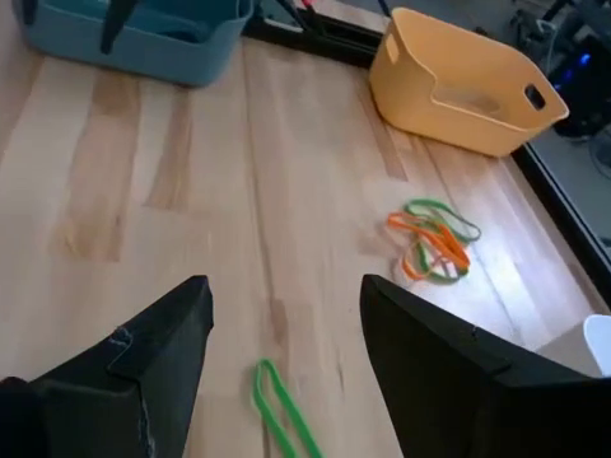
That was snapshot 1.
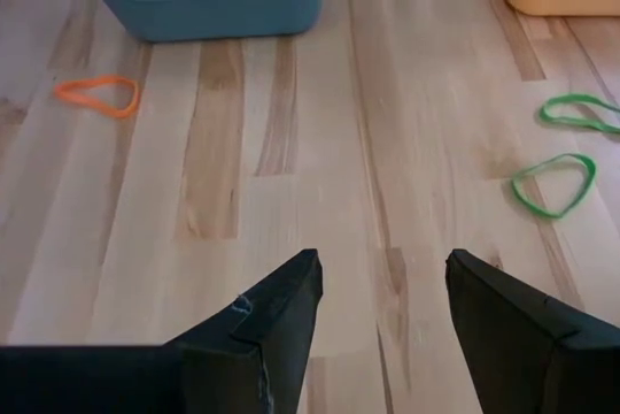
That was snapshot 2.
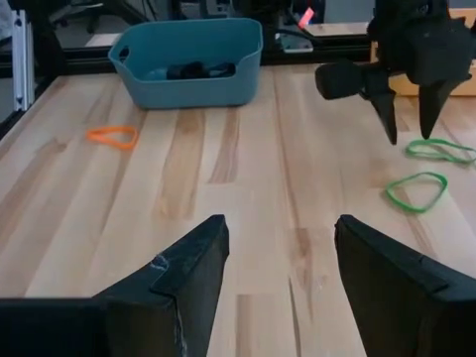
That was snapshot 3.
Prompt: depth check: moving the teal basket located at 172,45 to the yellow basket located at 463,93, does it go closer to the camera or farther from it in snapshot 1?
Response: Farther

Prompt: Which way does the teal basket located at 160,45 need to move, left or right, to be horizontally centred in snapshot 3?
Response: Right

